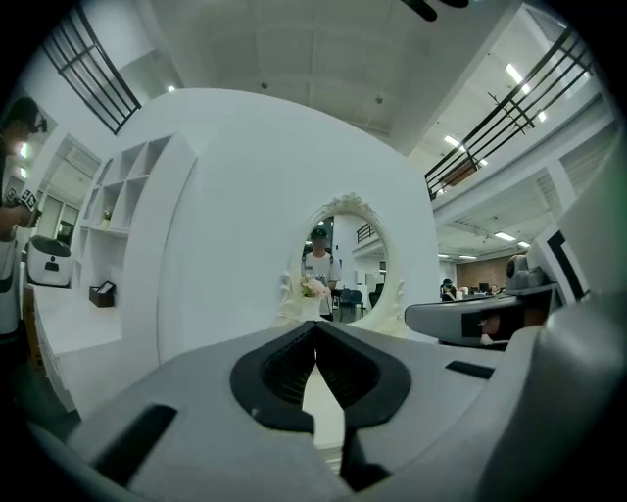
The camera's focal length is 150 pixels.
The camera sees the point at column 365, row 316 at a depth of 26.3 in.
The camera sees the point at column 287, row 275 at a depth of 25.0 in.
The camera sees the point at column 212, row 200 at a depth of 28.2 in.
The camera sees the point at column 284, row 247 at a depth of 27.5 in.
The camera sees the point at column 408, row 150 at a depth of 130.8 in.
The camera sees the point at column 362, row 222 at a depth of 30.7 in.
